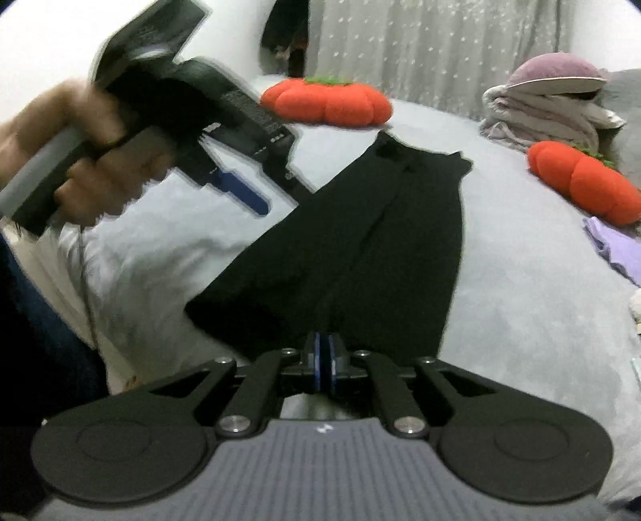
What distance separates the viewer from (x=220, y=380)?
2.95 inches

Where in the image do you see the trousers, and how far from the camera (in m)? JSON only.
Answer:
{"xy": [361, 249], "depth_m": 0.274}

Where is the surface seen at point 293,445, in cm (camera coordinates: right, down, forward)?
(-0.6, 3.6, 5.2)

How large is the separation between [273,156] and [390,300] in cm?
13.9

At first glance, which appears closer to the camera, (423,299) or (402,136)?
(423,299)

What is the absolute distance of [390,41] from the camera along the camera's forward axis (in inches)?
77.38

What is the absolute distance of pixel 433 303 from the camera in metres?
0.227

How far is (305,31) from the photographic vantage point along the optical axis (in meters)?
2.086

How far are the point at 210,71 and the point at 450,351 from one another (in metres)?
0.227

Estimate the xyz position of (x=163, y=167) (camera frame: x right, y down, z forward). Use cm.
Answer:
(-9.7, -6.0, 15.5)

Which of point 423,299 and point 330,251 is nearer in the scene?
point 423,299

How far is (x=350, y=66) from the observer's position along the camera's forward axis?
7.351 ft

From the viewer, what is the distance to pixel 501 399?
0.194 ft

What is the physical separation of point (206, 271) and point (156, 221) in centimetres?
11.2

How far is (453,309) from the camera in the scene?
0.753 ft

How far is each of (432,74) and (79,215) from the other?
2661mm

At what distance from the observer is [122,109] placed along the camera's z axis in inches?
4.45

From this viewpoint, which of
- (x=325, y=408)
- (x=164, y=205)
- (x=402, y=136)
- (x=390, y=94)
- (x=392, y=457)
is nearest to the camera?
(x=392, y=457)
